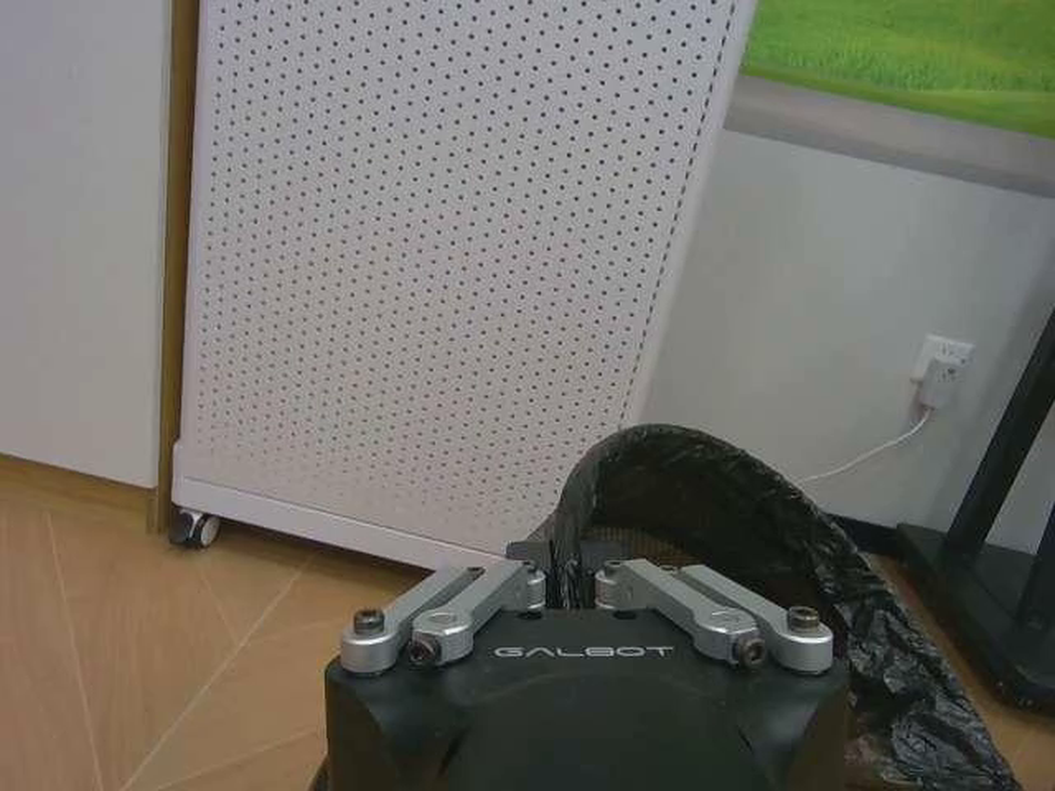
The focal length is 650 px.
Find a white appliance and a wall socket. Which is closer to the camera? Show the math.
White appliance: pixel (445, 205), depth: about 66.4 cm
Wall socket: pixel (947, 350), depth: about 111.6 cm
Compare the depths: 66.4 < 111.6
Closer: white appliance
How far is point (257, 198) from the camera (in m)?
0.677
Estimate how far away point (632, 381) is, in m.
0.705
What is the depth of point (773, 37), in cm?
100.4
